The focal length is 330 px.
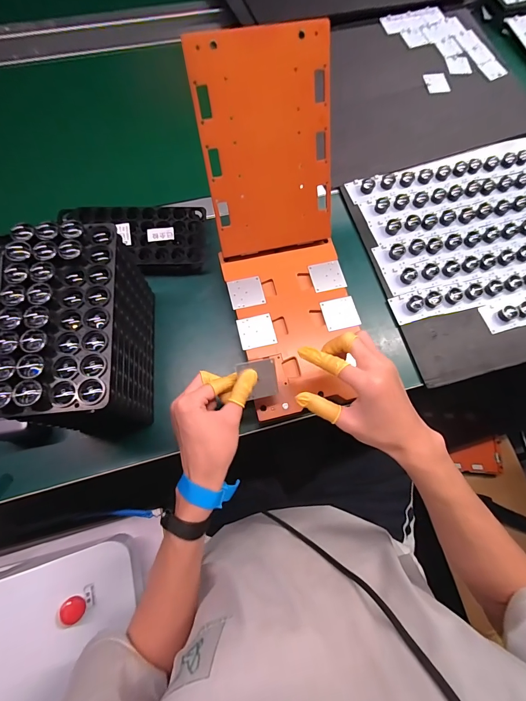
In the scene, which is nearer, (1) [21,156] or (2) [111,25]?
(2) [111,25]

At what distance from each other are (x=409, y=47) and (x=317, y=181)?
1.604 feet

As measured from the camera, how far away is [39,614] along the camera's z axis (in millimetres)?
405

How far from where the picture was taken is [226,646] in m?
0.226

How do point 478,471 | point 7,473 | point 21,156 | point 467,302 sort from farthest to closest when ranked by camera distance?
point 478,471 > point 21,156 > point 467,302 > point 7,473

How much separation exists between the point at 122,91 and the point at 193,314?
58.1 cm

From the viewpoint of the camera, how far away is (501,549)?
0.344 meters

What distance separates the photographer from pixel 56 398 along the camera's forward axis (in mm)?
296

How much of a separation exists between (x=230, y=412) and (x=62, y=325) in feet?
0.612

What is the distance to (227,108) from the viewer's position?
0.375 metres

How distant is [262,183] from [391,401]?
31.2 centimetres

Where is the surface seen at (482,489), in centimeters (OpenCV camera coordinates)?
(58.1, 36.9, 88.0)

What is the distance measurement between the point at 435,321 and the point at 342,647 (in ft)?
1.361

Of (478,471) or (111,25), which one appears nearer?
(111,25)

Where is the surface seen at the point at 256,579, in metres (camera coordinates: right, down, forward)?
(-0.005, 0.206, 0.299)

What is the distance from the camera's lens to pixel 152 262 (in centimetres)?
47.7

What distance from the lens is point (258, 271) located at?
476mm

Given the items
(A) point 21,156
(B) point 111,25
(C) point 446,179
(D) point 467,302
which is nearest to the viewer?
(D) point 467,302

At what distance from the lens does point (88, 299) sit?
32.7 centimetres

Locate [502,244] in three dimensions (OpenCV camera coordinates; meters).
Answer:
(0.384, -0.170, 0.532)

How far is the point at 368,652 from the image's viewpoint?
8.69 inches

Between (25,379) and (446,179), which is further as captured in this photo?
(446,179)

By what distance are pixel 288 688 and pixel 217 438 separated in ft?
0.648
